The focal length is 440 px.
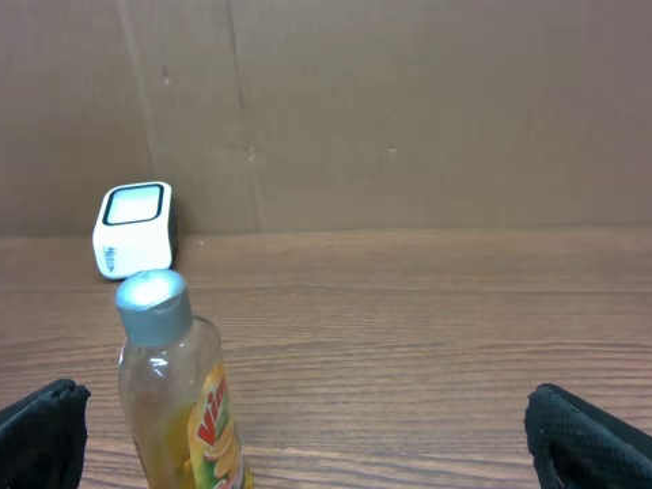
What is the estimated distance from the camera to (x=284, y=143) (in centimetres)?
60.0

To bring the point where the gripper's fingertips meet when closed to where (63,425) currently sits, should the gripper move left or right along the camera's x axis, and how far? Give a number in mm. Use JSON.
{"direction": "left", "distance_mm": 48}

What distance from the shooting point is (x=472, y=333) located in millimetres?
412

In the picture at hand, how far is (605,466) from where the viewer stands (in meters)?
0.072

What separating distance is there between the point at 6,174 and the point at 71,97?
0.183 metres

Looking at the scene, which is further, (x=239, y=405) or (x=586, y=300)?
(x=586, y=300)

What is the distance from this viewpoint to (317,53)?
1.787 feet

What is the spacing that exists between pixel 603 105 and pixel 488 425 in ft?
1.426

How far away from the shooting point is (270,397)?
35.2 centimetres

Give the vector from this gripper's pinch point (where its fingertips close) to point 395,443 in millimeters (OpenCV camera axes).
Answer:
(51, 103, 211)

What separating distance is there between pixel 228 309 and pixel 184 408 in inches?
10.71

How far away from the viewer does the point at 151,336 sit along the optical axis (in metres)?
0.195

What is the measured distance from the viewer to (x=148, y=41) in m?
0.558

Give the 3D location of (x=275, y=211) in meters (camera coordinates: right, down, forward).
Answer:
(-0.075, -0.049, 0.646)

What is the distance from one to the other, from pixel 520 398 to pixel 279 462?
7.34 inches

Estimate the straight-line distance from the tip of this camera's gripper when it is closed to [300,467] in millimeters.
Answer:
230

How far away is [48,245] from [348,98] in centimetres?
50.5

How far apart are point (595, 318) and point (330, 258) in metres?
0.293

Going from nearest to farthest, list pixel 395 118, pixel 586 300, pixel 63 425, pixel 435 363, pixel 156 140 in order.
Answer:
pixel 63 425, pixel 435 363, pixel 586 300, pixel 395 118, pixel 156 140

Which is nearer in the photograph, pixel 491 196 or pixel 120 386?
pixel 120 386

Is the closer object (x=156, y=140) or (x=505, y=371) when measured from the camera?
(x=505, y=371)

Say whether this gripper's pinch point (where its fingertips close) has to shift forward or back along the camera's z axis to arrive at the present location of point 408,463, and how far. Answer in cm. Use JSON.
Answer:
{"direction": "forward", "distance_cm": 19.6}

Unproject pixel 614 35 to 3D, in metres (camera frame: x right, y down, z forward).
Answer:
(0.330, -0.238, 0.504)

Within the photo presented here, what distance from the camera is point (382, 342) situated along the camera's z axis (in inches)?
16.01

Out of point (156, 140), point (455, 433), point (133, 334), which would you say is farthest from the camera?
point (156, 140)

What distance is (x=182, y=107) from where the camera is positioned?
0.592 metres

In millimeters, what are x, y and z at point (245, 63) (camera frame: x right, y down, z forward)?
(-103, -232, 558)
